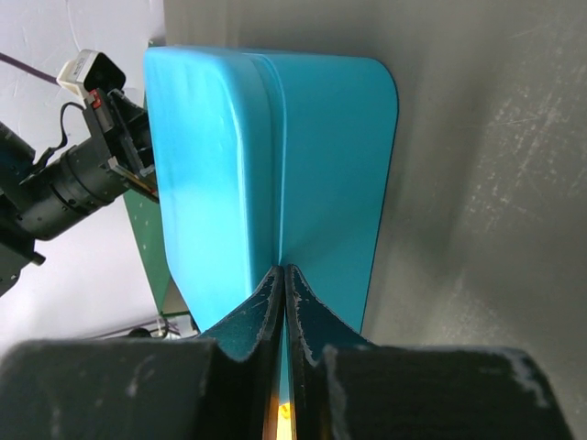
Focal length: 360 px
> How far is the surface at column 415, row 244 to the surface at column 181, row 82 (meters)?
0.126
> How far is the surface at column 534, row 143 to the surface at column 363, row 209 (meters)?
0.068
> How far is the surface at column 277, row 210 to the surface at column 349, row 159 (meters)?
0.035
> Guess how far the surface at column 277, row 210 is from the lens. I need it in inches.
5.2
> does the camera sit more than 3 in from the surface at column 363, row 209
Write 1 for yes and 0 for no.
1
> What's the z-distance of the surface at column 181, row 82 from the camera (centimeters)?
16.1
